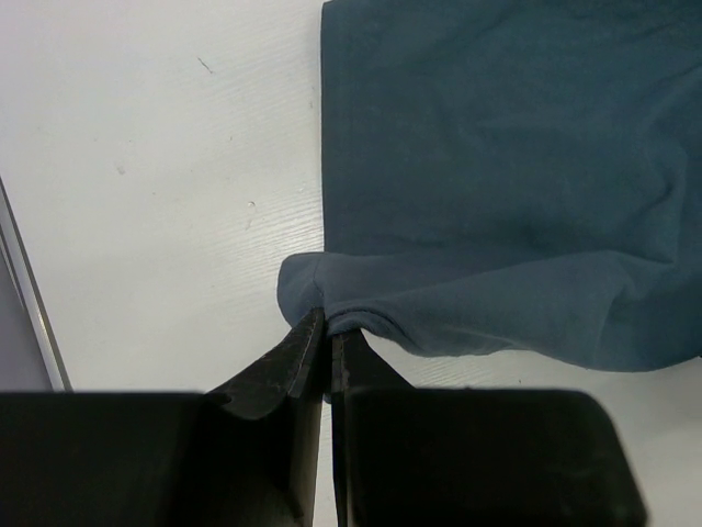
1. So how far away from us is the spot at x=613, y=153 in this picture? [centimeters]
29.9 centimeters
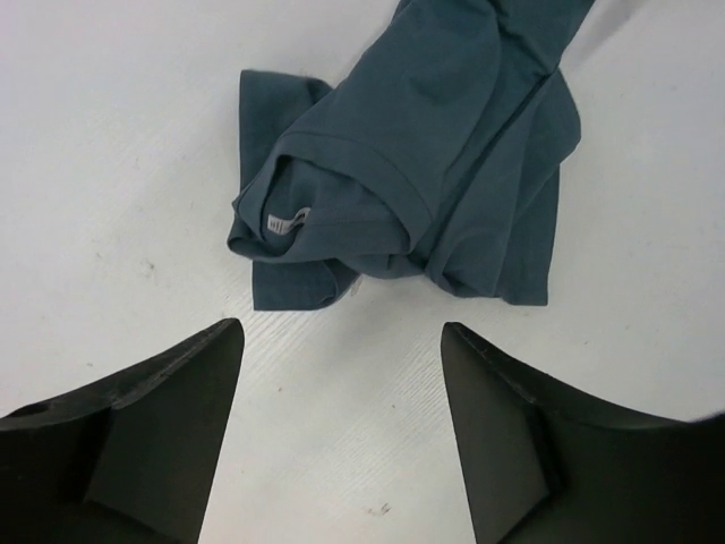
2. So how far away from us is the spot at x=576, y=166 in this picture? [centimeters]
35.3 centimeters
